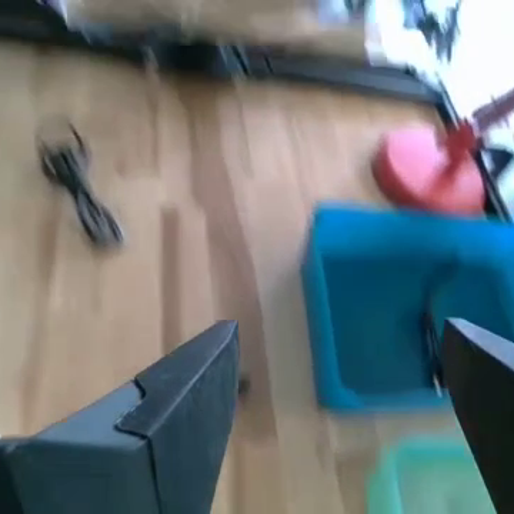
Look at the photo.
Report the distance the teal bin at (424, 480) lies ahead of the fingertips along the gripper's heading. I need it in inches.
About 8.0 in, forward only.
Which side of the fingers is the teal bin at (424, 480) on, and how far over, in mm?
Should be 90 mm to the right.
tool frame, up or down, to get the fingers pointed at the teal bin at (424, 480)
You'd move down.
